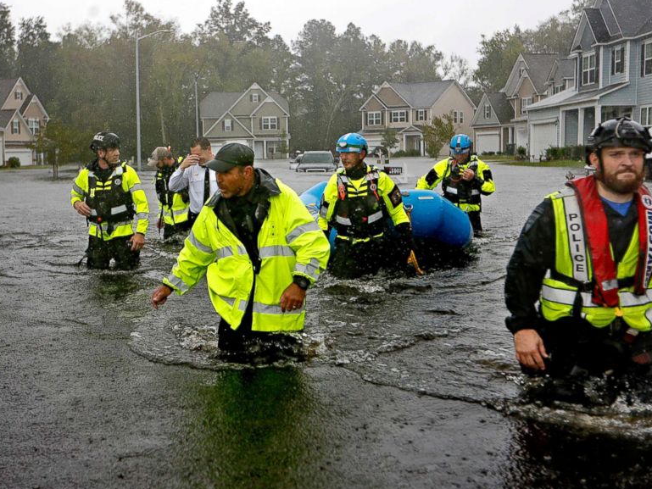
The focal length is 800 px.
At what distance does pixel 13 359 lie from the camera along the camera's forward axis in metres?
6.06

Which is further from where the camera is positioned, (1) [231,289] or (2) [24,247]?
(2) [24,247]

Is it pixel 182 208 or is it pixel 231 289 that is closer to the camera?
pixel 231 289

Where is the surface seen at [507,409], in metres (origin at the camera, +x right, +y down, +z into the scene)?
(1.06, 0.97, 4.77)

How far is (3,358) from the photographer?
20.1 feet

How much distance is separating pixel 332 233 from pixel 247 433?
17.4ft

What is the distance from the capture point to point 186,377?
551cm

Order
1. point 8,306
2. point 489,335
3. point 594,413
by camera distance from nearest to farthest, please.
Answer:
point 594,413
point 489,335
point 8,306

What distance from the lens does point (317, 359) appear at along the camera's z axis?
592 centimetres

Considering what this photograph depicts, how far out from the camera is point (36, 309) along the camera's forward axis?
26.1 feet

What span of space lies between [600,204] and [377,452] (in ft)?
5.49

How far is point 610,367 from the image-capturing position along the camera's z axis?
4157 millimetres

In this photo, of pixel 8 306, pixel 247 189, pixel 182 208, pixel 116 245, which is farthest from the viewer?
pixel 182 208

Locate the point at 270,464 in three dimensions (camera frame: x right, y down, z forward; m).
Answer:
(-0.27, 1.09, 3.99)

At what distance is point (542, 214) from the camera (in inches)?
160

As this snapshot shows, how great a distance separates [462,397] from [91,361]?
278 cm

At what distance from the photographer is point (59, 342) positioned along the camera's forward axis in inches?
260

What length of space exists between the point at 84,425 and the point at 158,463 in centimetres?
81

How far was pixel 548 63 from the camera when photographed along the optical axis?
65893mm

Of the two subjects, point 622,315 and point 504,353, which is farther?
point 504,353

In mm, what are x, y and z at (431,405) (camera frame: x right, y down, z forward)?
(635, 976, 4915)

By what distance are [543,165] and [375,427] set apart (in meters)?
37.4

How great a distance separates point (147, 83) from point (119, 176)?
65.6 meters
